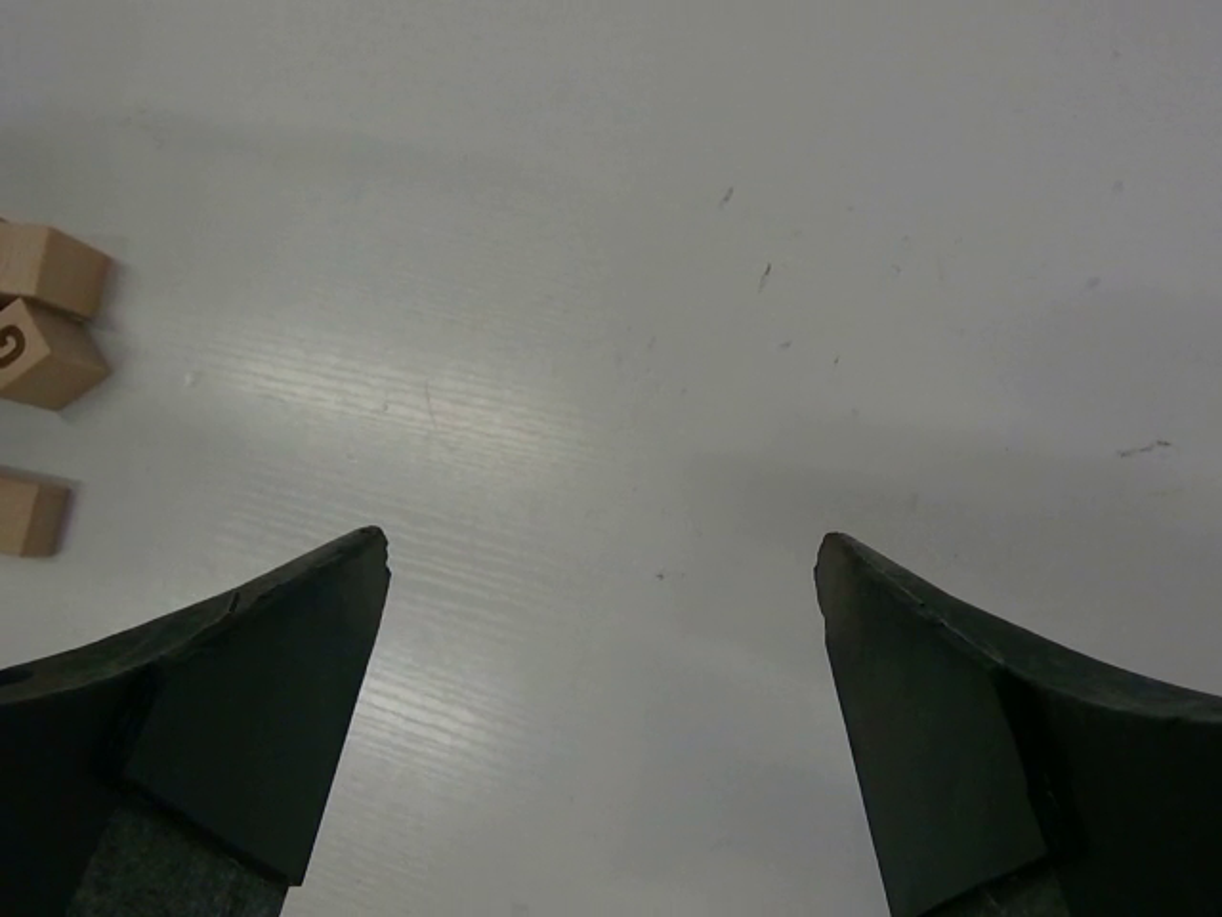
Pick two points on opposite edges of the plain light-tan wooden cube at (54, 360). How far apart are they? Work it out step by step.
Real span ≈ 3.9 cm
Opposite edges: (54, 314), (54, 409)
Apparent span = 409 − 314 = 95 px
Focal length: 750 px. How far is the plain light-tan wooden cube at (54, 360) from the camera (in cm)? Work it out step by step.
Depth = focal length × real span / apparent span = 750 × 3.9 / 95 = 30.8 cm
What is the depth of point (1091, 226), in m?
0.28
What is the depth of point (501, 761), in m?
0.28
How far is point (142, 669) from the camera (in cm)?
7.9
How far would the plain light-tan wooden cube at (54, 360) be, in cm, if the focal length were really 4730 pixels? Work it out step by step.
Depth = focal length × real span / apparent span = 4730 × 3.9 / 95 = 194.2 cm
